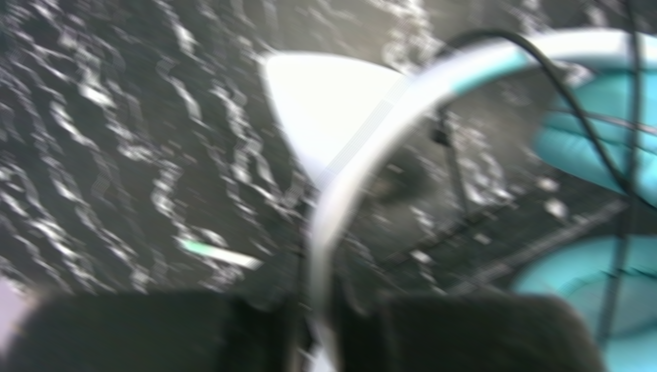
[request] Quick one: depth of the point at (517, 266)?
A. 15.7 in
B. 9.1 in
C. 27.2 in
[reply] A.
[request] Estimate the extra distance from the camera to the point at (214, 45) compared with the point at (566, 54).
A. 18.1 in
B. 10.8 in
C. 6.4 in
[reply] B.
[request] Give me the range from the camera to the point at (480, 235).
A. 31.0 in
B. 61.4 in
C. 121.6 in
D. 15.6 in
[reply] D.
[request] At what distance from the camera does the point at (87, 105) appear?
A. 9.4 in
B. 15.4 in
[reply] B.
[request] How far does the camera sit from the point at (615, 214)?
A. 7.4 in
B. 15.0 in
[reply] B.
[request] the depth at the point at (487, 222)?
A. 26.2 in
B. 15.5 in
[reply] B.
